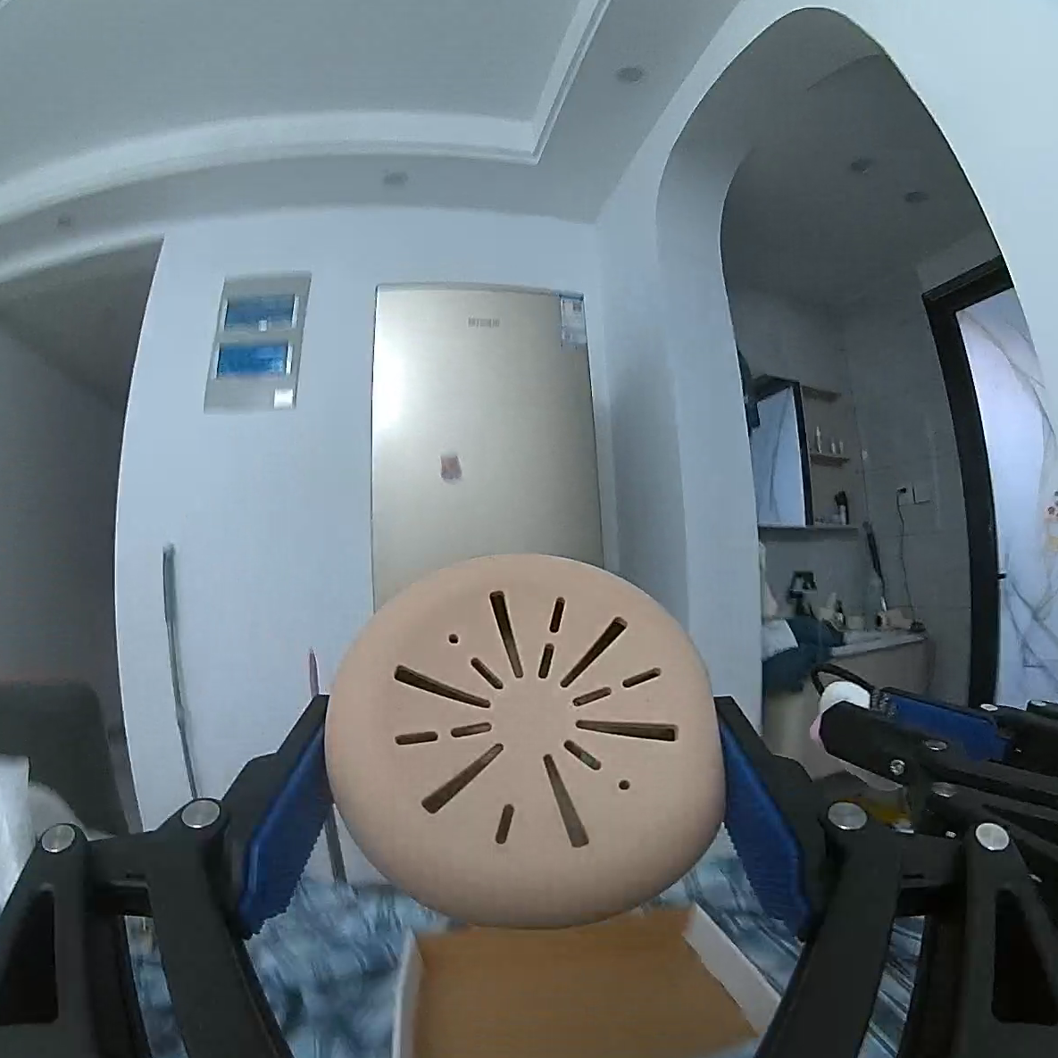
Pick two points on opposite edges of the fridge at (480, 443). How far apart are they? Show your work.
Physical size ≈ 51.9 cm
Edges: (372, 447), (595, 439)
Size in pixels = √((595 - 372)² + (447 - 439)²) = 223 px
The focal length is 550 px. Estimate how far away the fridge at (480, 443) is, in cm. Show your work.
Depth = focal length × physical size / size in pixels = 550 × 51.9 / 223 = 128.0 cm
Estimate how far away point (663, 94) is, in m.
1.197
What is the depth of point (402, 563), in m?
1.173
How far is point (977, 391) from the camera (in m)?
1.484
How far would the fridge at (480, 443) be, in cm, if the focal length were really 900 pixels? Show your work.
Depth = focal length × physical size / size in pixels = 900 × 51.9 / 223 = 209.5 cm
